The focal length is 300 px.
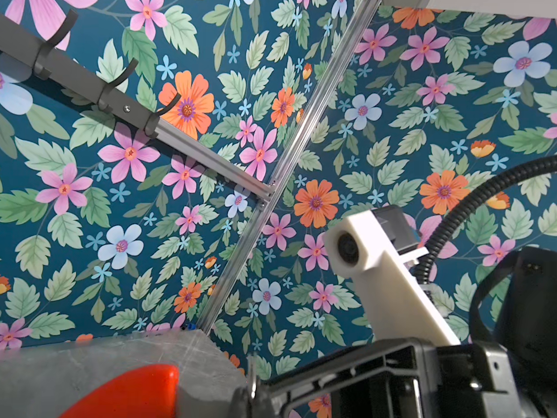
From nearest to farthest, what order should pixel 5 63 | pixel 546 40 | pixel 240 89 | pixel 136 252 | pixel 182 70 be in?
1. pixel 5 63
2. pixel 182 70
3. pixel 136 252
4. pixel 240 89
5. pixel 546 40

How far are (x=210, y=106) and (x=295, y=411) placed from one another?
2.201 feet

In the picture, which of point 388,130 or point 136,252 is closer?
point 136,252

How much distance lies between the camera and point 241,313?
81.1 cm

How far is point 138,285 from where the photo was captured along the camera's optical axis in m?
0.60

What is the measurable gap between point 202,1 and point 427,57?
535 mm

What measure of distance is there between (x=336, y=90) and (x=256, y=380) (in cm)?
84.0

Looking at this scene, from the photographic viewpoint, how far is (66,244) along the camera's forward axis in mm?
455

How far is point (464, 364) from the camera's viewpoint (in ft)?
0.46

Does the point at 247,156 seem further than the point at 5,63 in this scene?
Yes

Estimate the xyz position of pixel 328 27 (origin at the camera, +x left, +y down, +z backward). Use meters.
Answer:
(-0.114, -0.402, -0.765)

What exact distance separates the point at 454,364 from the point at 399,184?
0.61m

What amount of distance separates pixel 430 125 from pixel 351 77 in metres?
0.24

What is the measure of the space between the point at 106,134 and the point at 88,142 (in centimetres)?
2.9

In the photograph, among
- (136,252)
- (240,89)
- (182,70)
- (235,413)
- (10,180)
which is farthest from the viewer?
(240,89)

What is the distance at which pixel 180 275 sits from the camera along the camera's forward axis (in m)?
0.69

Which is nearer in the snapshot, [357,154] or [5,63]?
[5,63]

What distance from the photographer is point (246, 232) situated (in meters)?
0.83

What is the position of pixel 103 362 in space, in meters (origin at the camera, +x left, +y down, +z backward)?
(0.314, 0.257, -0.494)

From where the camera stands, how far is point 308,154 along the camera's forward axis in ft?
2.74

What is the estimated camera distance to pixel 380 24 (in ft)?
2.73

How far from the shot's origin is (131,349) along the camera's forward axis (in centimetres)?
55.8

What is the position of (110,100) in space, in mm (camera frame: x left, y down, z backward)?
(226, -134, -394)
